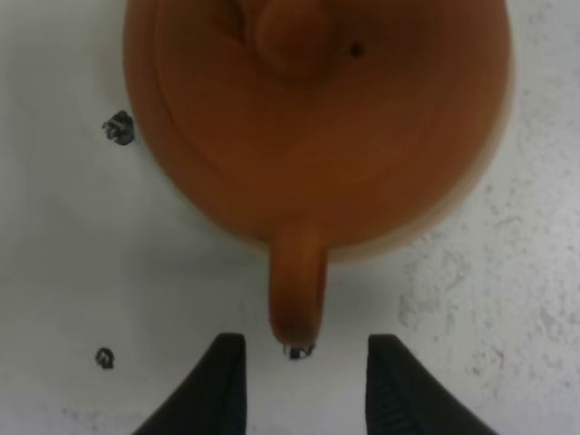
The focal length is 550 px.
the surface at x=286, y=71 z distance from camera ... 11 centimetres
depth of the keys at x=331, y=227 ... Keys not found
brown teapot pixel ... x=317, y=119
